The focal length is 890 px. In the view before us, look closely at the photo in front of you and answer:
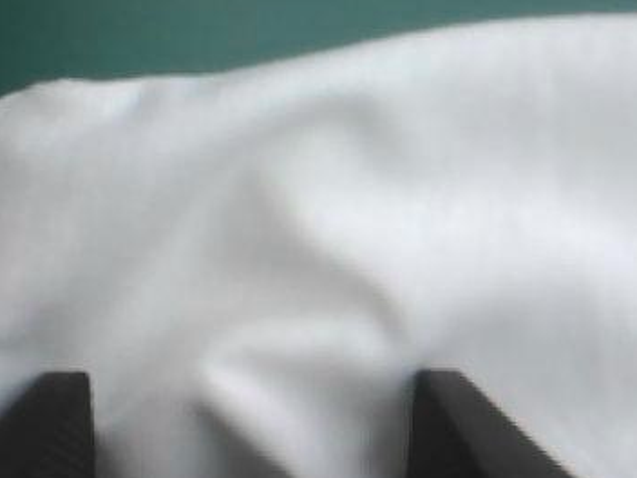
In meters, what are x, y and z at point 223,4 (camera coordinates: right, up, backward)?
(-0.015, 0.038, -0.141)

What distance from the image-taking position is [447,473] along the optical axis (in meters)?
0.103

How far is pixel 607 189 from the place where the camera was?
13.5cm

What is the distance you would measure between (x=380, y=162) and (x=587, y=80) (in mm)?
34

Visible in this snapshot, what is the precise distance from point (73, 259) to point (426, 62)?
0.058 metres

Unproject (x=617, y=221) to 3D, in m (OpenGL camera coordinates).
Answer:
(0.043, 0.003, -0.134)

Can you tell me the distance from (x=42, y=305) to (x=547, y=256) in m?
0.070

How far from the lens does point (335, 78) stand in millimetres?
129

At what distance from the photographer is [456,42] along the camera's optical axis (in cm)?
13.4

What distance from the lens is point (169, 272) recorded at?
12.4 cm

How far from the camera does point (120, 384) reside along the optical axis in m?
0.120

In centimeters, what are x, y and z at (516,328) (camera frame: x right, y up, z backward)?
(2.7, -1.2, -12.7)

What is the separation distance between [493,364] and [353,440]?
0.87 inches

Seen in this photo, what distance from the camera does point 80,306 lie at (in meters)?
0.122

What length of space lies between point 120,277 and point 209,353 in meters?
0.016

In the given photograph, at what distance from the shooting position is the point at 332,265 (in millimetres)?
123

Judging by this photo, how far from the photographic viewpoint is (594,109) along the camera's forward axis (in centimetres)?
13.5
